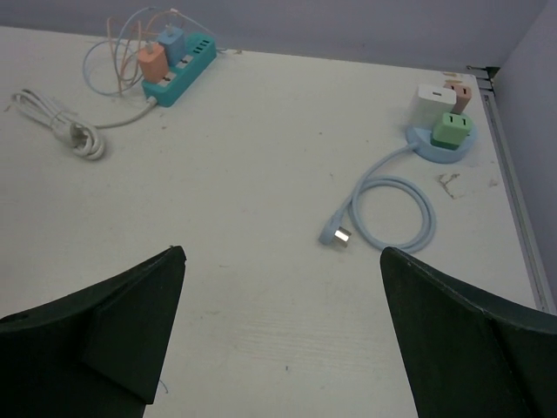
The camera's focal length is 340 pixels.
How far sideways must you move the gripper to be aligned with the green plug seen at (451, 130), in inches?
Right by 9.2 inches

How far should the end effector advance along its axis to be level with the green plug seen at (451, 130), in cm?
Approx. 31.3 centimetres

